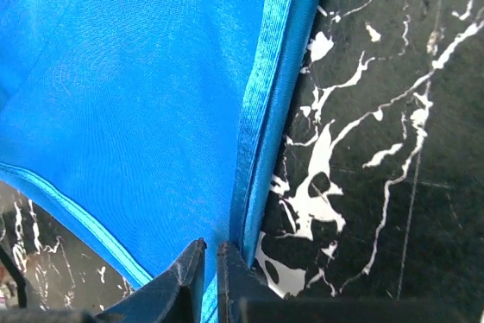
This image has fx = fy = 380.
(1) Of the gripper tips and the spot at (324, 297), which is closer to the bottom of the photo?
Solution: The spot at (324, 297)
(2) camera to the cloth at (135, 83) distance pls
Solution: 0.160 m
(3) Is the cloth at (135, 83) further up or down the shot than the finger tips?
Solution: Up
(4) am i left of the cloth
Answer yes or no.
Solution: No
